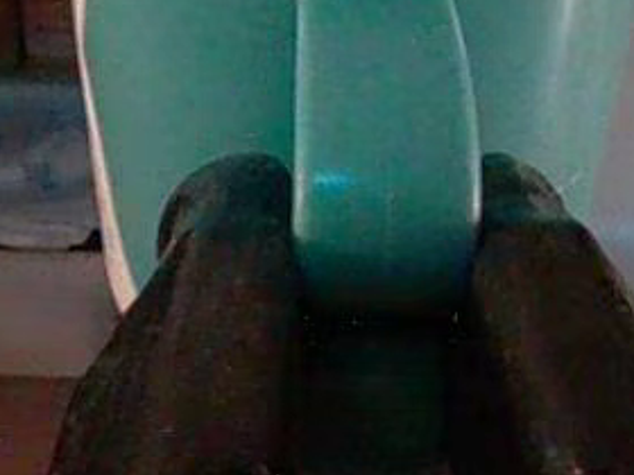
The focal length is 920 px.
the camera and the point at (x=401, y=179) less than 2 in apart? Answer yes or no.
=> No
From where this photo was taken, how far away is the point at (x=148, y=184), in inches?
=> 4.9 in
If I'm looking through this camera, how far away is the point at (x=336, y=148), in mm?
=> 76 mm
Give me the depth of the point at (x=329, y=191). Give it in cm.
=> 7.5 cm
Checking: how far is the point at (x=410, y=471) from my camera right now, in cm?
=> 8.7 cm
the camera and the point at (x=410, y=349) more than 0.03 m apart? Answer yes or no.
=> Yes
